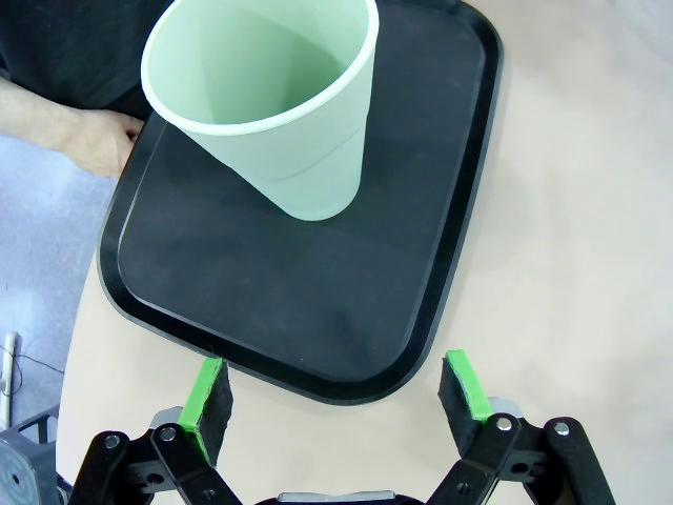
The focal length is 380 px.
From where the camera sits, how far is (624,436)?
0.714ft

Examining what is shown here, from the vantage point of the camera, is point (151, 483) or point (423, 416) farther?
point (423, 416)

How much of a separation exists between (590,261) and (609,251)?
2.1 centimetres

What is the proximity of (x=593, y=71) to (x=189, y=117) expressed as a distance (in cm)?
34.1

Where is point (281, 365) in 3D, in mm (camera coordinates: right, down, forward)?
(-37, 72, 250)

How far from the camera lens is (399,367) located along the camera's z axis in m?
0.24

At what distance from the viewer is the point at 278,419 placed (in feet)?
0.82

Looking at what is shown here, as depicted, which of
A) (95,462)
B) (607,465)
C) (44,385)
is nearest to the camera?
(95,462)

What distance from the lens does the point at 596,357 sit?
231 mm

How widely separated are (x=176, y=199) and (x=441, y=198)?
7.81 inches

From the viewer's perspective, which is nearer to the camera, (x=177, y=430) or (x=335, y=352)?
(x=177, y=430)

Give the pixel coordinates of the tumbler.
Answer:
(276, 105)

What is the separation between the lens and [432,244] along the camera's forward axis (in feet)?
0.83

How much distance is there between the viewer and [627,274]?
237 millimetres

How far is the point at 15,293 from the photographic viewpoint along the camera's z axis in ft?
4.02

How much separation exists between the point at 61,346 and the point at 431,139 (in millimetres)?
1500

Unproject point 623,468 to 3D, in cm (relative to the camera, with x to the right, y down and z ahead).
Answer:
(23.6, 17.2, 21.3)

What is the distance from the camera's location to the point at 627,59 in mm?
262
